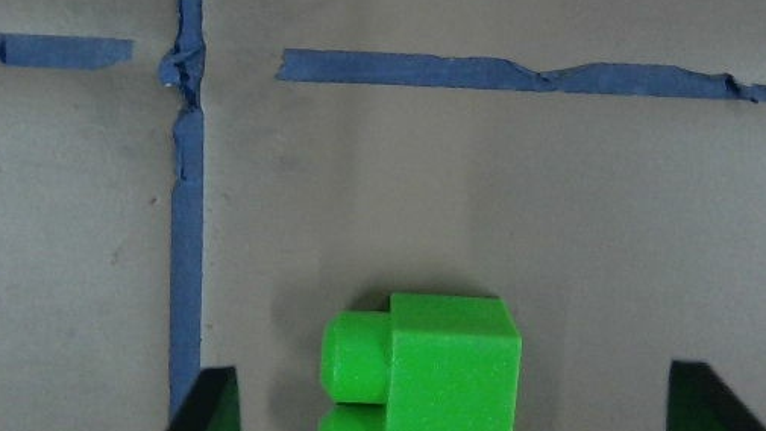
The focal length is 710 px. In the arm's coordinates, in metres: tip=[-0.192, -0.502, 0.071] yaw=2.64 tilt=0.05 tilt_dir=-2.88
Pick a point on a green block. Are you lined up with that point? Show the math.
Green block: pixel (422, 375)
Where the gripper would land: (430, 303)
Offset right in the picture: about -0.004 m
Offset up in the picture: about -0.017 m
Picture right, in the arm's axes = (cos(yaw), sin(yaw)) = (cos(2.64), sin(2.64)) = (-0.877, 0.481)
Picture up, in the arm's axes = (-sin(yaw), cos(yaw)) = (-0.481, -0.877)
Move = offset right * picture right + offset up * picture up = -0.004 * (-0.877, 0.481) + (-0.017) * (-0.481, -0.877) = (0.012, 0.013) m
New position = tip + move = (-0.192, -0.502) + (0.012, 0.013) = (-0.180, -0.489) m
Length of the move = sqrt(0.012^2 + 0.013^2) = 0.018 m
Lined up (within 0.02 m)? 0.018 < 0.02, so yes
